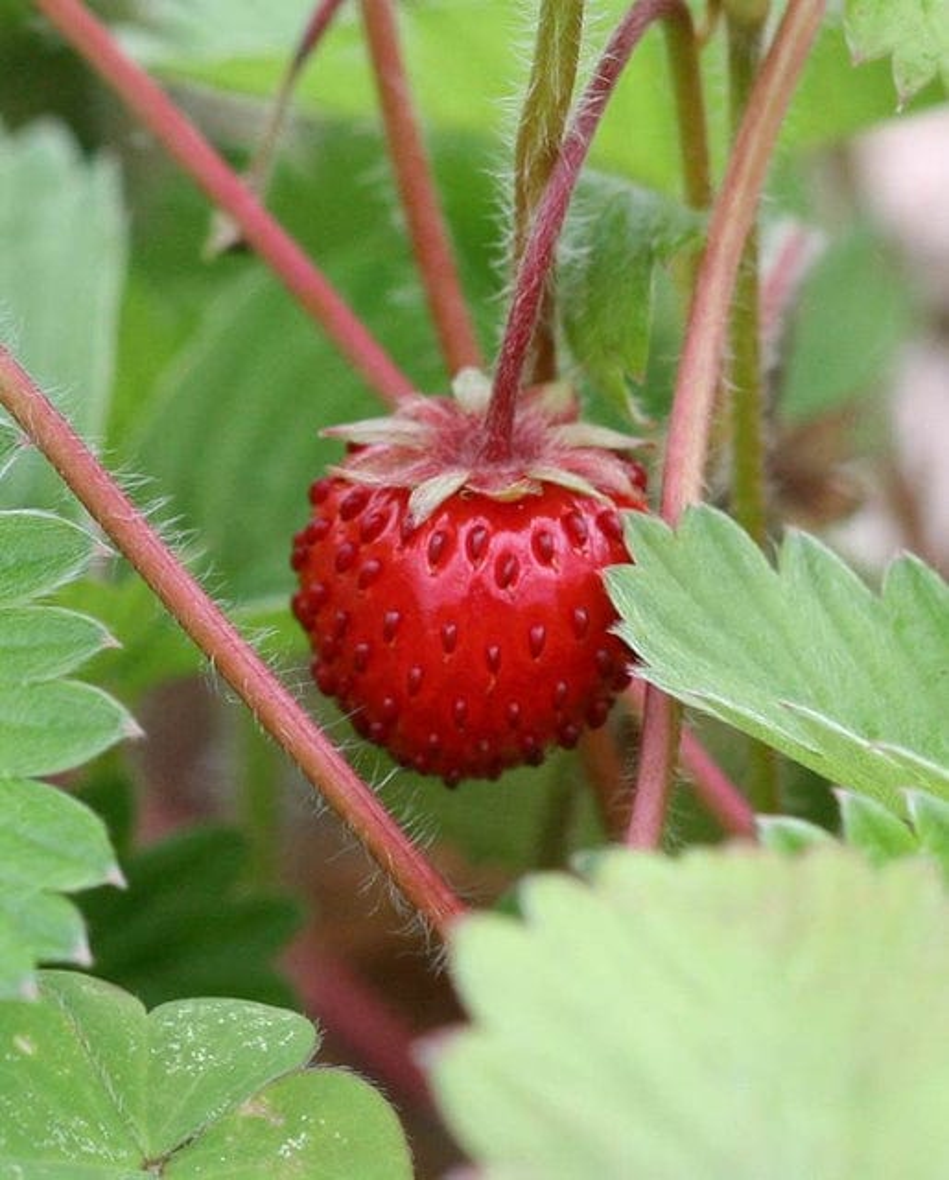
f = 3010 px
Check whether the width of the strawberry seen at (467, 581) is under 1 inch. Format: JSON Answer: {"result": true}
How far away from the viewer does the strawberry seen at (467, 581) sit? In inches, please. Roughly is fine. Format: JSON Answer: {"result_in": 4}
The green leaf seen at (616, 275) — depth? In inches, please. Roughly is fine. Format: JSON Answer: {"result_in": 5}
